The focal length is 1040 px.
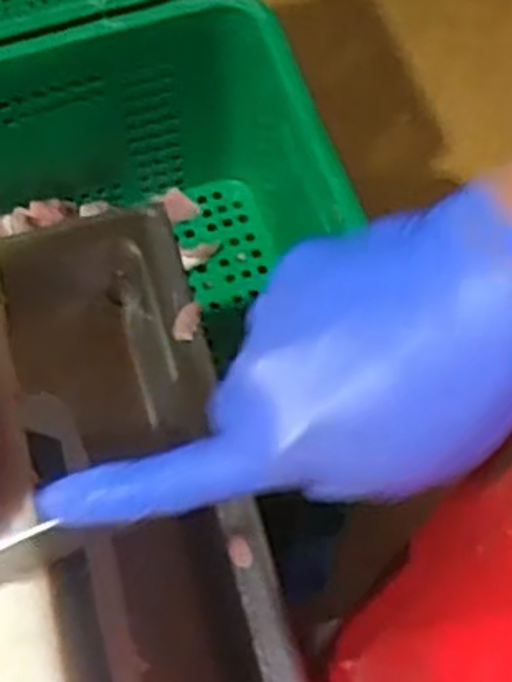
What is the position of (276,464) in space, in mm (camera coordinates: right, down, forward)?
(6, 39, 332)

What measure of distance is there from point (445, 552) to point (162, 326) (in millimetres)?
290

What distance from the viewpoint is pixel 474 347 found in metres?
0.322

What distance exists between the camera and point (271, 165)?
980mm

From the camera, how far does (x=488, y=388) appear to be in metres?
0.322

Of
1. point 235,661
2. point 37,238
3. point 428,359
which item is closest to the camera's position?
point 428,359

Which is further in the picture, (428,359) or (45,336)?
(45,336)

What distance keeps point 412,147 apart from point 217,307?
749mm

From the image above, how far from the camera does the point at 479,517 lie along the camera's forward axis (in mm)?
380

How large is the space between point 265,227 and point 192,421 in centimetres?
46.8

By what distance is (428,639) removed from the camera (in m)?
0.370

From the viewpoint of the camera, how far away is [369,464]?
1.076 ft

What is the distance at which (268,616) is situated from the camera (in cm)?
55.1

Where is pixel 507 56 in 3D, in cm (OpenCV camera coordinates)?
(42.5, -48.1, 177.8)

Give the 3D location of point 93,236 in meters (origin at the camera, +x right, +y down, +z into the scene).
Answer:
(-0.106, -0.068, 0.670)

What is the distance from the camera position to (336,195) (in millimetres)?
803

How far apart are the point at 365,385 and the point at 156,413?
0.318 metres

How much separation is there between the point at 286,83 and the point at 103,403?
35.6cm

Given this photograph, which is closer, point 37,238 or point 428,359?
point 428,359

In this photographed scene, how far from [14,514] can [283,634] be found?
19.7cm

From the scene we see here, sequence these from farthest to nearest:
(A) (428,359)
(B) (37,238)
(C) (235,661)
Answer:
(B) (37,238), (C) (235,661), (A) (428,359)

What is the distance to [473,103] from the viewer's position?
5.699 feet
